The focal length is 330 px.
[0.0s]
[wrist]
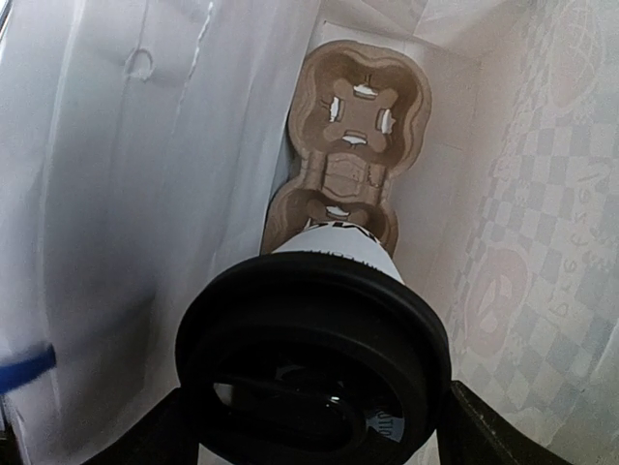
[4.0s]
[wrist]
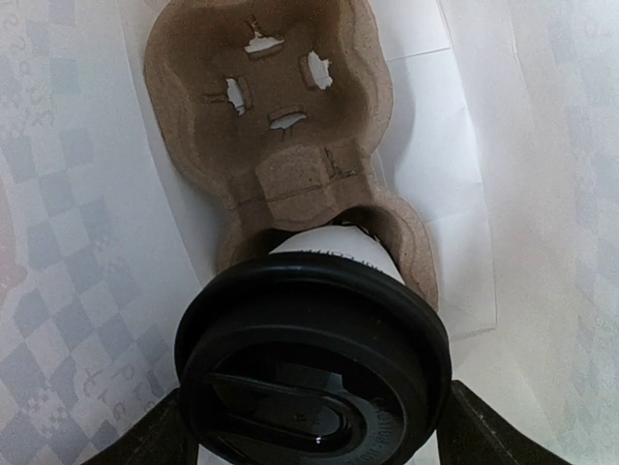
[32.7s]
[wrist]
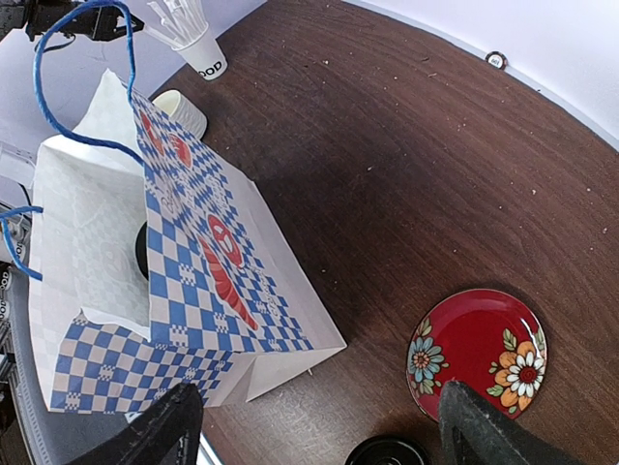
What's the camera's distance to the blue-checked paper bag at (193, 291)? Maybe 6.8 in.
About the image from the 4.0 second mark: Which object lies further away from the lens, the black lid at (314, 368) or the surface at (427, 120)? The surface at (427, 120), by depth.
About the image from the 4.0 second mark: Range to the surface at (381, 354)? That's 2.7 in.
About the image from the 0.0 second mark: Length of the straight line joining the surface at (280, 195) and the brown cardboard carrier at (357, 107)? 3.6 in
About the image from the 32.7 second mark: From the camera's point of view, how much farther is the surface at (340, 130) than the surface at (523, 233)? Around 5.3 in, I think.
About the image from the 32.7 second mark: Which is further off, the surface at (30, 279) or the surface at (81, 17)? The surface at (81, 17), I'd say.
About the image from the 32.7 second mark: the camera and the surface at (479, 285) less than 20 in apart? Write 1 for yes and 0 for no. 1
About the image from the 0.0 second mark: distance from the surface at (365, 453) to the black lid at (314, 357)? They're about 1.5 in apart.
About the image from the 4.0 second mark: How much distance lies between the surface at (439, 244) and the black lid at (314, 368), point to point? ~5.7 in
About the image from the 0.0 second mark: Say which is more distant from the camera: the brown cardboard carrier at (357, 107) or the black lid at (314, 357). The brown cardboard carrier is the more distant one.
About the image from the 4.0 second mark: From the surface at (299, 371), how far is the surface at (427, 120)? About 6.0 in, straight-line.
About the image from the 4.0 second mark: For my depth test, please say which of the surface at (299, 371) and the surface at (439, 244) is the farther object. The surface at (439, 244) is further.
